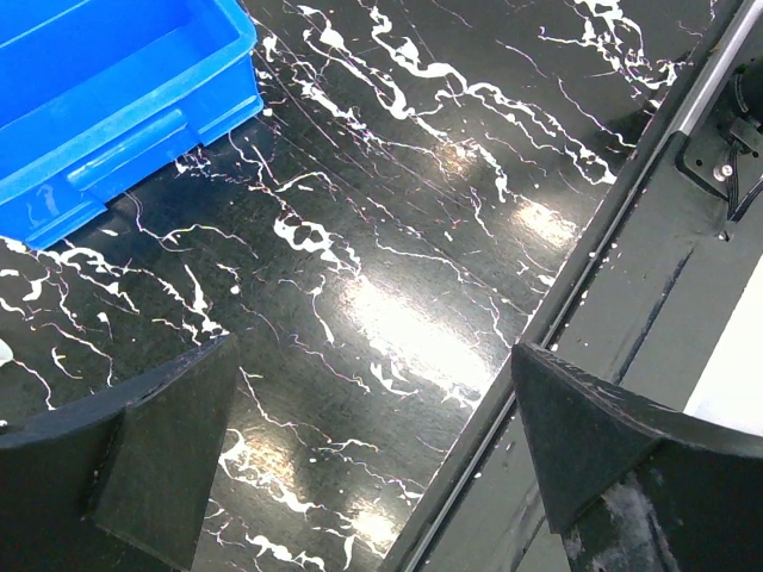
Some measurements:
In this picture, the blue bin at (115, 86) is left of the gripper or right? left
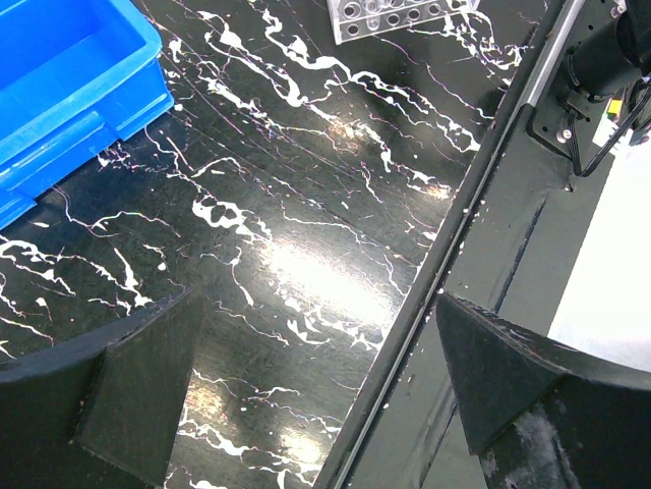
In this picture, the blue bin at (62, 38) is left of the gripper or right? left
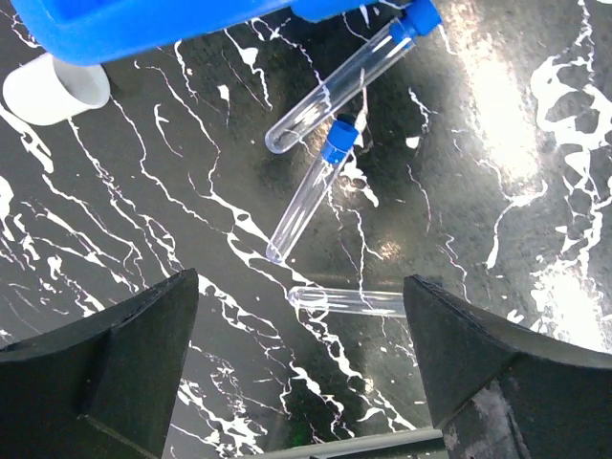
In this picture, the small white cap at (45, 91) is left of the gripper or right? left
